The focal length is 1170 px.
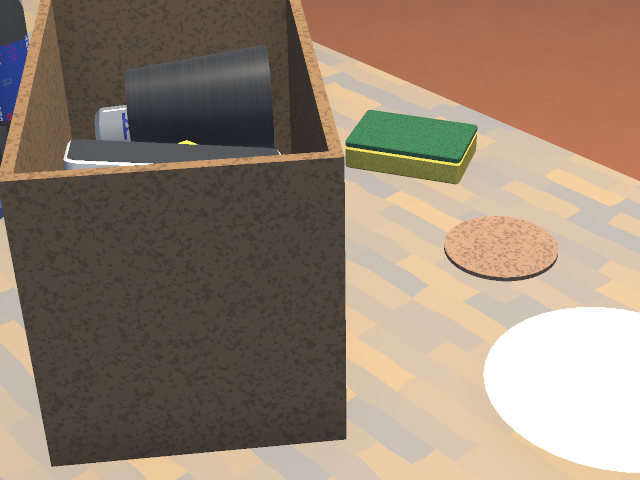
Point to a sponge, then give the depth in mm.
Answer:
[411,146], 1099 mm

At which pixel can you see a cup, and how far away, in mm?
(203, 100), 820 mm

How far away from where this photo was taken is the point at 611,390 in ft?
2.735

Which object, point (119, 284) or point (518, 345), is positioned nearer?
point (119, 284)

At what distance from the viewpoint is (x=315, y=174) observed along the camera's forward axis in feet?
2.254

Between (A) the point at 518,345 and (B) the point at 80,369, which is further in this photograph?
(A) the point at 518,345

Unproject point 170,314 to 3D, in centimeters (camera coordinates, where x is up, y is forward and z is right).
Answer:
(-4.7, 72.8, -9.3)

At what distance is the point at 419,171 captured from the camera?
3.604 ft

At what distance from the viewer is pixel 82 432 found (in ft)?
2.529

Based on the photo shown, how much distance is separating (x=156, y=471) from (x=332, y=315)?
6.37 inches

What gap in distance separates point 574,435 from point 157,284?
0.995 ft

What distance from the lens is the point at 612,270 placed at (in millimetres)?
969

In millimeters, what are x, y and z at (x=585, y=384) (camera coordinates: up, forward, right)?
(-104, 840, 191)

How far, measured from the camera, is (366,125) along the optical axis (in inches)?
44.76

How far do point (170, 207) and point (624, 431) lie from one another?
349 mm

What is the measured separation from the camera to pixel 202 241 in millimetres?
703

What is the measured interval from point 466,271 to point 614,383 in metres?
0.175

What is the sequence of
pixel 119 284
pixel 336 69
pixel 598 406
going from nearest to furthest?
pixel 119 284 < pixel 598 406 < pixel 336 69

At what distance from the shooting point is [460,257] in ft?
3.223
